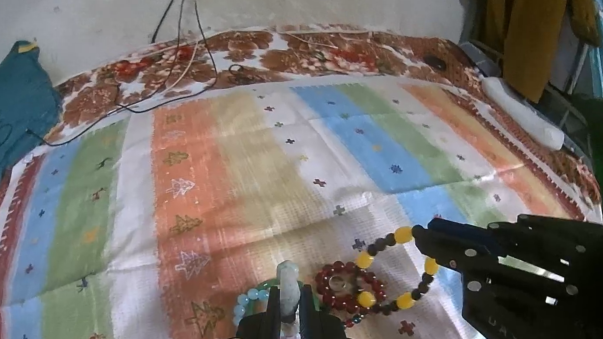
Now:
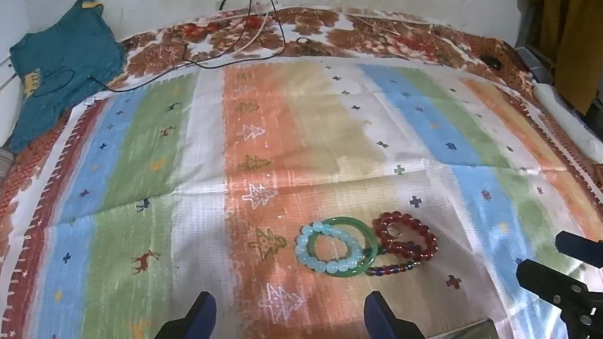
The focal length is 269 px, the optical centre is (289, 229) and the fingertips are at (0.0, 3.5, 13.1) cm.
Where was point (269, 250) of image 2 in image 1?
[207, 324]
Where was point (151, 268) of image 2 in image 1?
out of view
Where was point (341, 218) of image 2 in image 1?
[278, 279]
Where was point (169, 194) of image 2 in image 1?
[104, 272]
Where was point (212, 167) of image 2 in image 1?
[143, 234]
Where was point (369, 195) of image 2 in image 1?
[308, 246]
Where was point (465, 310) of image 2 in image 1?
out of view
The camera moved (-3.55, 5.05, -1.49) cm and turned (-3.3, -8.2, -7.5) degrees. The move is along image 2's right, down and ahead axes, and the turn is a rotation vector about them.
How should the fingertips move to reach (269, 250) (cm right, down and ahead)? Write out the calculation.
Same point in image 1: (207, 324)
Lens distortion: too large to triangulate
Depth ≈ 27.8 cm
Right of the camera = (x - centre x) × depth / focal length = (269 - 289) × 27.8 / 269 = -2.1 cm
Down from the camera = (y - centre y) × depth / focal length = (250 - 229) × 27.8 / 269 = 2.2 cm
Offset = (right, down, depth) - fingertips = (-2.1, 2.2, 27.8) - (0.0, 3.5, 13.1) = (-2.1, -1.3, 14.7) cm
Is that point where the fingertips would close? no
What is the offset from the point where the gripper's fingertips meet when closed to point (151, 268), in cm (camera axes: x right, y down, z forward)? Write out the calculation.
Same point in image 1: out of view, so can't triangulate
Depth ≈ 25.9 cm
Right of the camera ≈ -14.8 cm
Down from the camera ≈ 4.2 cm
Offset = (right, down, depth) - fingertips = (-14.8, 4.2, 25.9) - (0.0, 3.5, 13.1) = (-14.8, 0.7, 12.8) cm
Is that point where the fingertips would close? no
